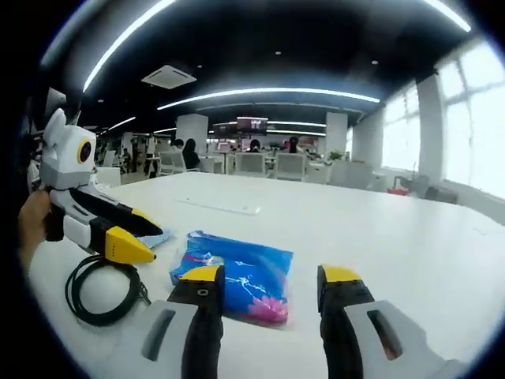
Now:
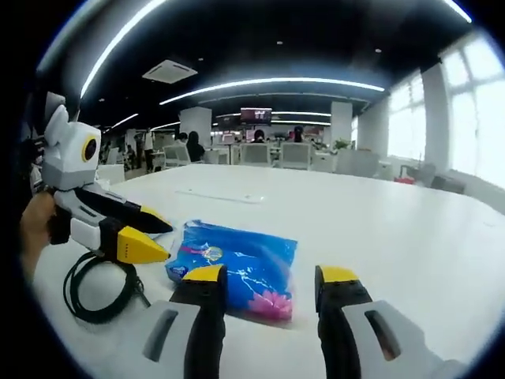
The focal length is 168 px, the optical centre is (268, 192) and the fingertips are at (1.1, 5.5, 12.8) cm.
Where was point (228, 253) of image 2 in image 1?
[229, 262]
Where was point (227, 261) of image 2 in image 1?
[228, 269]
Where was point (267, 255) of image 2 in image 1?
[265, 264]
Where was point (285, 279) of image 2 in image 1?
[281, 286]
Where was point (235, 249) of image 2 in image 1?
[236, 258]
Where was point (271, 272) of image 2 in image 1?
[268, 280]
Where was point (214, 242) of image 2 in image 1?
[216, 252]
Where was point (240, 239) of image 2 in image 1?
[240, 249]
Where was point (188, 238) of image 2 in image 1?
[191, 247]
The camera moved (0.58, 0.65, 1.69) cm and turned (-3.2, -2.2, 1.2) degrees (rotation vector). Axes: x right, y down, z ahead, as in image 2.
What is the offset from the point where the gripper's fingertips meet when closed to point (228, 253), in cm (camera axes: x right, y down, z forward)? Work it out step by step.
In image 1: (229, 262)
Lens distortion: small
With the camera's turn undone = (229, 262) rotated by (3.2, 2.2, -1.2) degrees = (238, 251)
Disparity in x = 238 - 228 = 10 px
Pixels from centre = 238 - 268 = -30 px
Depth = (focal length * move right - pixels from centre * move ahead) / disparity = (168 * 0.58 - (-30) * 1.69) / 10 = (97.44 - (-50.7)) / 10 = 148.14 / 10 = 14.8 cm
Right of the camera ≈ -3.8 cm
Down from the camera ≈ 5.8 cm
From the fingertips = (right, down, depth) - fingertips = (-3.8, 5.8, 14.8) - (1.1, 5.5, 12.8) = (-4.9, 0.3, 2.0) cm
Would closing now pinch that exact spot? no
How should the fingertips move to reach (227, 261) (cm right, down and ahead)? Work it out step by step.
In image 1: (228, 269)
Lens distortion: too large to triangulate
Depth by eye ≈ 14.9 cm
Right of the camera ≈ -3.9 cm
Down from the camera ≈ 6.7 cm
From the fingertips = (right, down, depth) - fingertips = (-3.9, 6.7, 14.9) - (1.1, 5.5, 12.8) = (-5.0, 1.2, 2.1) cm
Would closing now pinch that exact spot? no
